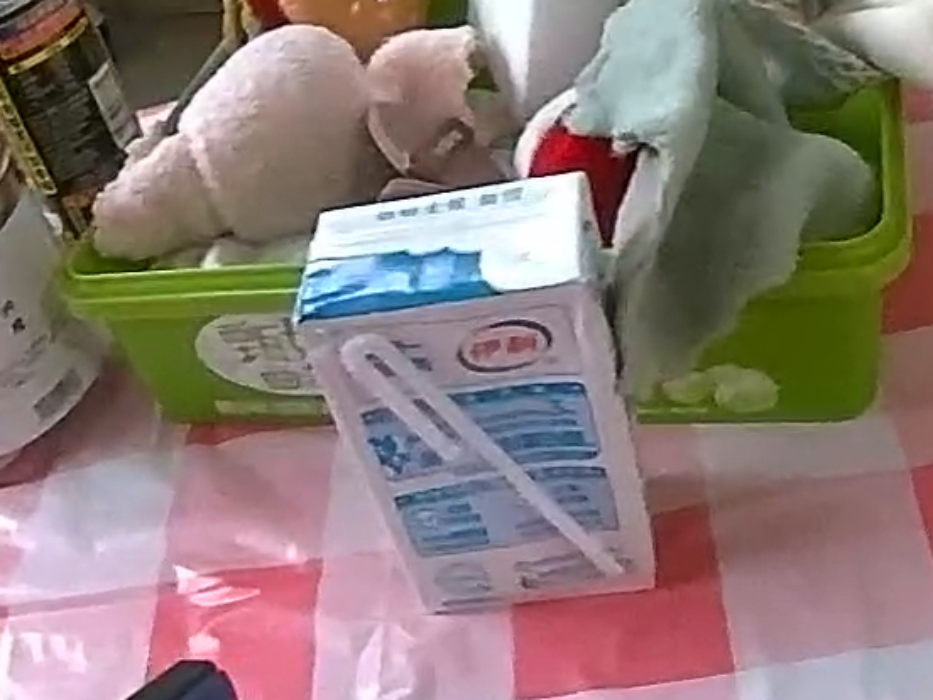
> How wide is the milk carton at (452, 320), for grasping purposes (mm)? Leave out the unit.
64
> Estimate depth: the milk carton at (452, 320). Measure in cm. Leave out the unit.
26
